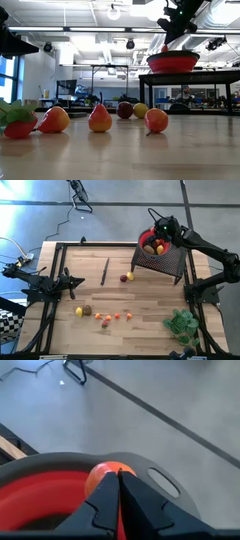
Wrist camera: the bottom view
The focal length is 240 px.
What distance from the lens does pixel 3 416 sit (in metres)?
1.443

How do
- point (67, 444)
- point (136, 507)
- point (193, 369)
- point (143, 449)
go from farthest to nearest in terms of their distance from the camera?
point (193, 369), point (143, 449), point (67, 444), point (136, 507)

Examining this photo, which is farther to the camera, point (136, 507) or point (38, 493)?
point (38, 493)

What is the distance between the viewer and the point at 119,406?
180.9 cm

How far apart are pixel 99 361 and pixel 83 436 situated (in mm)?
880

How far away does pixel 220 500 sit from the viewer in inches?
62.37

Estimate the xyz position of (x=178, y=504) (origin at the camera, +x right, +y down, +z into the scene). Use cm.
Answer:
(4.8, 4.4, 19.9)

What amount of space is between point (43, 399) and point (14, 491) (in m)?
1.562

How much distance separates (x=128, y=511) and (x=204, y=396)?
2.321 meters

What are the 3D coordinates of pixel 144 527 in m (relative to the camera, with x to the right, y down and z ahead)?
(0.007, 0.022, 0.068)

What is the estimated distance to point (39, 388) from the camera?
65.73 inches

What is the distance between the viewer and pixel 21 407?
1526 millimetres

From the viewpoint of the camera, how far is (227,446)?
1.904m

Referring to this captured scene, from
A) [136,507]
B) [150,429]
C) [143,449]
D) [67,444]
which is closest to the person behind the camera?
[136,507]

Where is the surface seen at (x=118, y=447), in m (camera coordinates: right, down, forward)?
(-0.012, -0.021, 1.589)

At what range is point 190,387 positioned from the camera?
223.0cm

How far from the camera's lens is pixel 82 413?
1659 millimetres

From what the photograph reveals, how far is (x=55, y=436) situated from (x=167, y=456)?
0.780m

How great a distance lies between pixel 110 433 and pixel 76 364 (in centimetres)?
75.0

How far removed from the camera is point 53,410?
1.595m

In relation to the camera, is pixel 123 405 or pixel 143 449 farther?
pixel 123 405

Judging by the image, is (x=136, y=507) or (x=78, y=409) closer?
(x=136, y=507)

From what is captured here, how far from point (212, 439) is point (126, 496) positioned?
1949 mm
